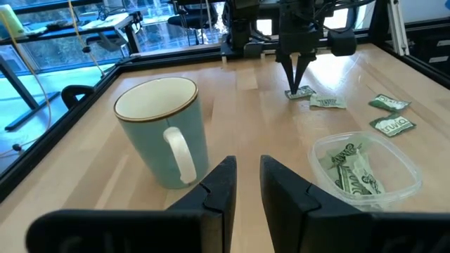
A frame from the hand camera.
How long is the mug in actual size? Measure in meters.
I make the mug about 0.138m.

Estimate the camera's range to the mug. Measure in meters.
I'd say 0.262m.

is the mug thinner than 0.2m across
Yes.

